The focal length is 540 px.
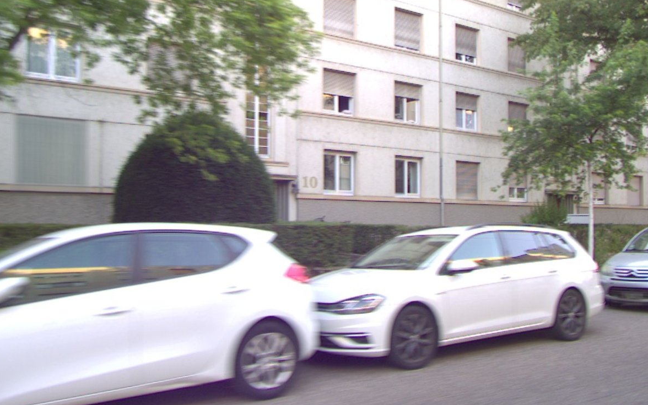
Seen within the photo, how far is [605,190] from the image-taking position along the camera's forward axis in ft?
103

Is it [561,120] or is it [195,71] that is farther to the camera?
[561,120]

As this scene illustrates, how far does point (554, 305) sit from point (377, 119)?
16.0 meters

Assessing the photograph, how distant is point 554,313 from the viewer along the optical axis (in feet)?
22.7

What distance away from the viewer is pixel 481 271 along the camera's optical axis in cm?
625

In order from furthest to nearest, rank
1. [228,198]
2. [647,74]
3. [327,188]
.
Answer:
[327,188], [647,74], [228,198]

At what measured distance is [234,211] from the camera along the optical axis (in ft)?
38.9

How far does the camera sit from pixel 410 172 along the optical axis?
79.7 feet

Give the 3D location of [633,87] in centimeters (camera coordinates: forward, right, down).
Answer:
(1500, 824, -294)

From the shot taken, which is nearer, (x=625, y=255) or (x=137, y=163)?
(x=625, y=255)

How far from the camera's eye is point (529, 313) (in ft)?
21.8

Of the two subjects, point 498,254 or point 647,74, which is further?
point 647,74

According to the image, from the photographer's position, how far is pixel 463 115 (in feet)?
84.5

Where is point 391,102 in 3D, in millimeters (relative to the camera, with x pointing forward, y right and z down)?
(22876, 2776, -4021)

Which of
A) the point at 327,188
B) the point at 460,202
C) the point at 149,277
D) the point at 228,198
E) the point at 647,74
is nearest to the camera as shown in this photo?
the point at 149,277

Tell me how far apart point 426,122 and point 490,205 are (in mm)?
5290

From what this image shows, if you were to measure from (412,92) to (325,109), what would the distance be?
470cm

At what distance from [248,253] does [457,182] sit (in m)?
21.6

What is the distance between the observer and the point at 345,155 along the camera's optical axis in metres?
22.3

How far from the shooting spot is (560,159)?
15.6m

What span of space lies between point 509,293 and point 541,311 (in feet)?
2.14

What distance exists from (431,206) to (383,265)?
18.4 meters

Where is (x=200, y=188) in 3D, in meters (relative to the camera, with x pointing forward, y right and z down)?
(11.58, -2.69, -0.29)
